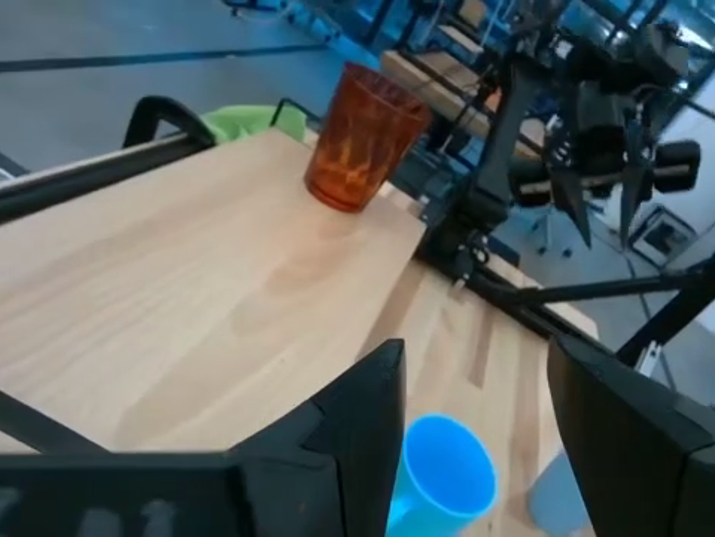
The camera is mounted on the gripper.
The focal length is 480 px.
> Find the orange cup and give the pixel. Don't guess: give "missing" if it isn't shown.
(359,137)
